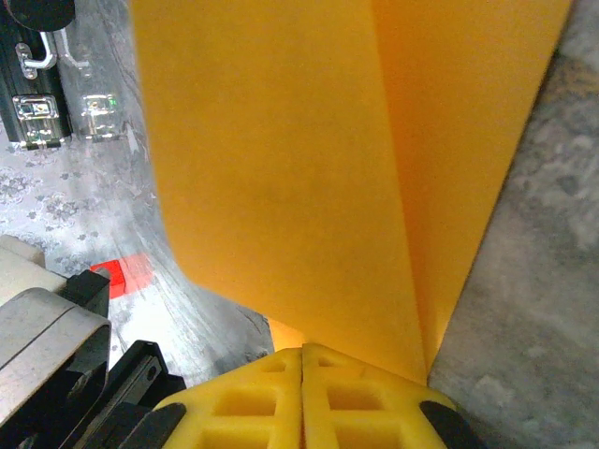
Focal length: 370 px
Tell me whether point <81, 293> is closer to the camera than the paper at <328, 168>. no
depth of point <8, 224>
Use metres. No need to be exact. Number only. 0.62
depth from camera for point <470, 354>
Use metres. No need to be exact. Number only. 0.06
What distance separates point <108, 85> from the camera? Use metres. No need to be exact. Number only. 0.23
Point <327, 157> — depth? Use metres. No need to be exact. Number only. 0.07
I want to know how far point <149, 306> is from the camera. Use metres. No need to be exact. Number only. 0.31
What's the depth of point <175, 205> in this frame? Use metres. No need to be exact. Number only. 0.15
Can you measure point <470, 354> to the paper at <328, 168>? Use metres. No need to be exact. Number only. 0.04
